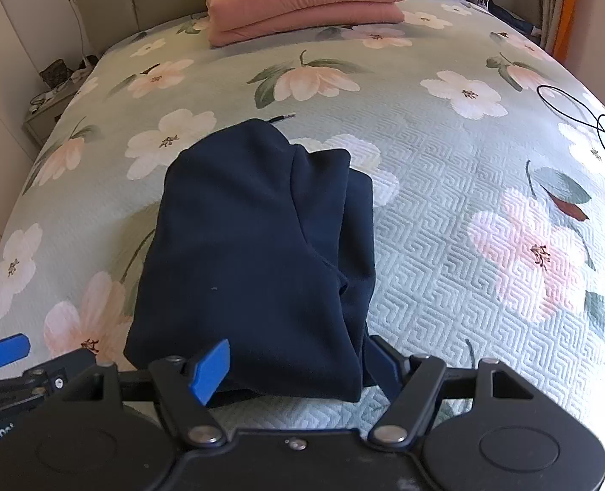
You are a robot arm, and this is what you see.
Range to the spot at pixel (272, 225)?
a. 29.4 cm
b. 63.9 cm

a

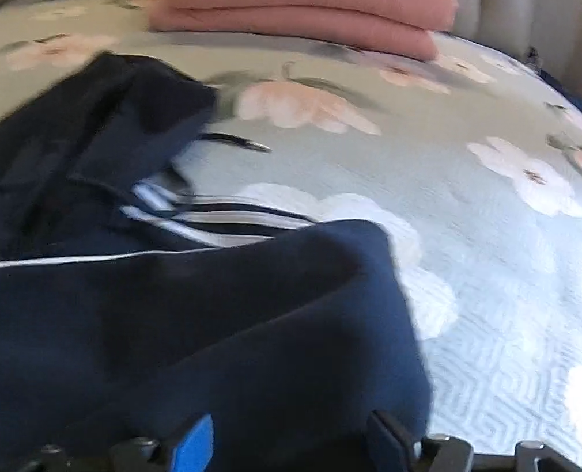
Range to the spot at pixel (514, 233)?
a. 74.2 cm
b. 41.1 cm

b

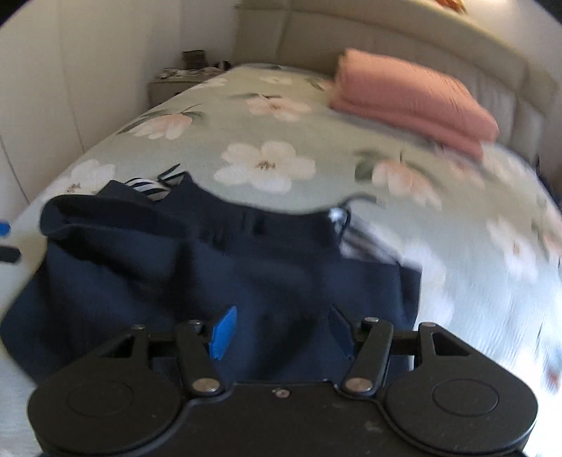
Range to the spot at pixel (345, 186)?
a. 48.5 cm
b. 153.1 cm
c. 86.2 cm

a

